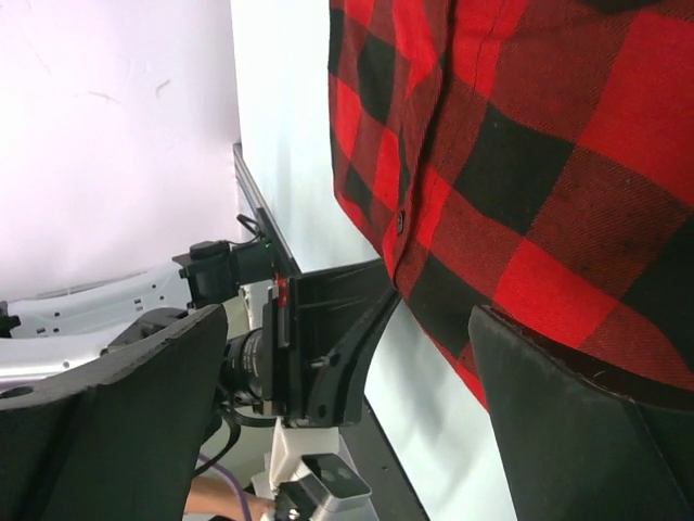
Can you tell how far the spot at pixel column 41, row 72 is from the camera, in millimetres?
Roughly 644 millimetres.
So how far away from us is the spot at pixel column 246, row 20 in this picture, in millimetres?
Its depth is about 576 millimetres.
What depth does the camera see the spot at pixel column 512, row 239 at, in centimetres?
It's 17.6 centimetres away.
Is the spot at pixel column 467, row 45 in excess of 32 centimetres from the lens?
No
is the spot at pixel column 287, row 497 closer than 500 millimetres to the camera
Yes
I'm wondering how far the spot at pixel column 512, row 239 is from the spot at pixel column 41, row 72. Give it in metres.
I get 0.763 metres.
